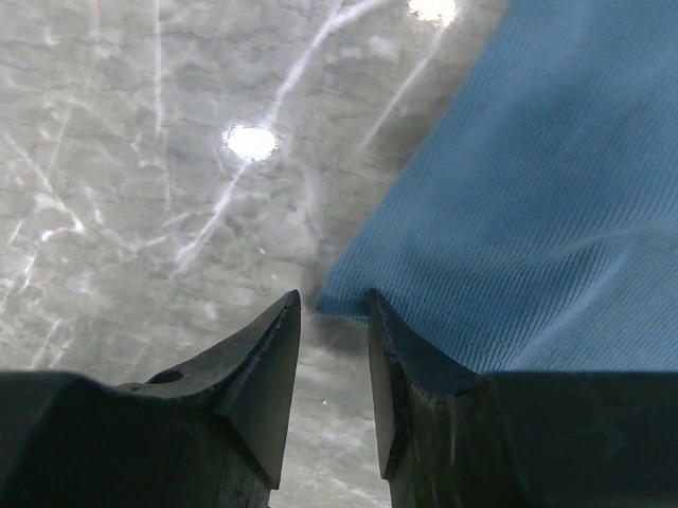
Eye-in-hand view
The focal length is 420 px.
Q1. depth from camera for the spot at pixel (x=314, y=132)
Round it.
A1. I'd say 0.13 m.

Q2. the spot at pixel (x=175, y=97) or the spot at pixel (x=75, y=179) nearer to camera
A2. That would be the spot at pixel (x=175, y=97).

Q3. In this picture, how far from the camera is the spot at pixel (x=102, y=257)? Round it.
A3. Maybe 0.17 m.

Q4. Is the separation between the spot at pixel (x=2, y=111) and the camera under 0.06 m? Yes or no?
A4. No

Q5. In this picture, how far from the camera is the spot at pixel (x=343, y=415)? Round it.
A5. Its depth is about 0.18 m.

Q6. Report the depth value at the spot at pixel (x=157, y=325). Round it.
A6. About 0.18 m.

